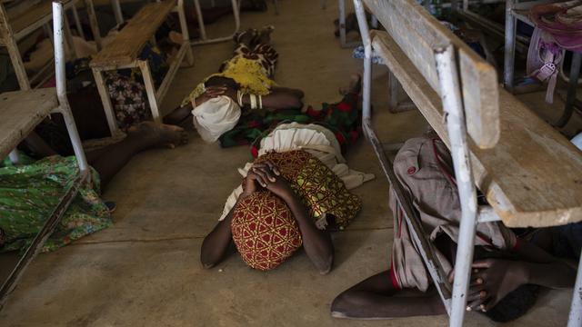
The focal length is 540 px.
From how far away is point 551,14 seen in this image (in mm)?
2486

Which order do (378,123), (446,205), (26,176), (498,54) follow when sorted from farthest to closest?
(498,54) → (378,123) → (26,176) → (446,205)

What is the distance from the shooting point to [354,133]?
2.80 meters

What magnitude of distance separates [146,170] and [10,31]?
104 centimetres

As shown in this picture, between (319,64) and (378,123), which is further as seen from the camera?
(319,64)

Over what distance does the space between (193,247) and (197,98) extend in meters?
1.16

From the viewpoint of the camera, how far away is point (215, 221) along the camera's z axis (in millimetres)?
2365

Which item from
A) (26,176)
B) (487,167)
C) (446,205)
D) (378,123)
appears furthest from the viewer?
(378,123)

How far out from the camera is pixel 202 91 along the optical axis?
10.4 ft

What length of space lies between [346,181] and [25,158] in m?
1.51

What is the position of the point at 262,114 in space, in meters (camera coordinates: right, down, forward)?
(-0.17, -0.28, 3.12)

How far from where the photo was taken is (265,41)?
14.9ft

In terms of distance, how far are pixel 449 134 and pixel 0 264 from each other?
1.93 m

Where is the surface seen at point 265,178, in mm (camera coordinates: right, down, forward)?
(-94, 54, 1946)

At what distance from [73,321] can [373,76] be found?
2.52 metres

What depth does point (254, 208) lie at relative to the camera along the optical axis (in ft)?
6.24

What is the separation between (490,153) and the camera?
138 cm

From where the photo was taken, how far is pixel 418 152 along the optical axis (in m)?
1.88

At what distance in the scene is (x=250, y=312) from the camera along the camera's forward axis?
1849 mm

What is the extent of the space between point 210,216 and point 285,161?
48cm

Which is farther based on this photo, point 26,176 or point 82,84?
point 82,84

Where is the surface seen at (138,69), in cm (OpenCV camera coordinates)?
(-98, -61, 348)
